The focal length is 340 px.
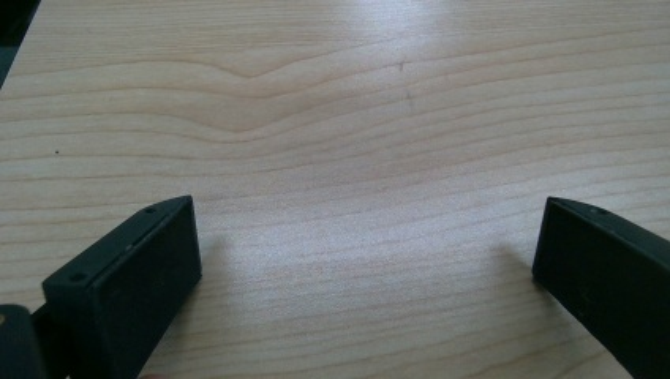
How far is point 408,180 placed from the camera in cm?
11.5

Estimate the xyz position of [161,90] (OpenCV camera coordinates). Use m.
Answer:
(-0.067, -0.038, 0.132)

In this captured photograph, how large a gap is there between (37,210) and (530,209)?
16.0 cm

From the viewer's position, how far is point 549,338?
9.4cm

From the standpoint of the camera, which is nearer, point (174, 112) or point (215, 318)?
point (215, 318)

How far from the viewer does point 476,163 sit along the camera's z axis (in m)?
0.118

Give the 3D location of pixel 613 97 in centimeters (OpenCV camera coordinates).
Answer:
(10.7, -3.6, 13.0)

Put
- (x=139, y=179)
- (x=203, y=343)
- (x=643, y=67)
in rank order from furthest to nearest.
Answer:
1. (x=643, y=67)
2. (x=139, y=179)
3. (x=203, y=343)

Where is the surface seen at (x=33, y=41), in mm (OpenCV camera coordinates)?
(-128, -63, 145)

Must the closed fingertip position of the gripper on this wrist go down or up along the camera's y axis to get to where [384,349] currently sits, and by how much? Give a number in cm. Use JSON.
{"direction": "down", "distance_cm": 3.6}

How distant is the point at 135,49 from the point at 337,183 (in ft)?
0.346

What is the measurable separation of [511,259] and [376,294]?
4.2cm

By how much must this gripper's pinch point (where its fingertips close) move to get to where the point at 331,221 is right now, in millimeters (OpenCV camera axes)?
(-11, 3, -5)

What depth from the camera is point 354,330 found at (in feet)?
0.311

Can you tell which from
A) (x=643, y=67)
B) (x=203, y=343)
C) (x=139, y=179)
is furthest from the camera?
(x=643, y=67)

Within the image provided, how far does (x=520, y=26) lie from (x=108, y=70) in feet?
0.570

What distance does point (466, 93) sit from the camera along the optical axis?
131 millimetres

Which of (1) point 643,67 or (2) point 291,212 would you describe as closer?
(2) point 291,212

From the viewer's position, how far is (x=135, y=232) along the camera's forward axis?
0.068m

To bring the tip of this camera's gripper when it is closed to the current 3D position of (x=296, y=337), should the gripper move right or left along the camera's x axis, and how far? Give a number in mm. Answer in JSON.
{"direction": "left", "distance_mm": 20}

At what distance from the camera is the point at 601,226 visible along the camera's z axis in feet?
0.212

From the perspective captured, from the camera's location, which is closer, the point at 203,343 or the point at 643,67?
the point at 203,343

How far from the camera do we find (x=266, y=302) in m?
0.098

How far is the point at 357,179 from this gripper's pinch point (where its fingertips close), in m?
0.011

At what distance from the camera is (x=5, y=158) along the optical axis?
120mm

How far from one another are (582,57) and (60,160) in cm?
20.3

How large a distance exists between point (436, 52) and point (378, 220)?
78mm
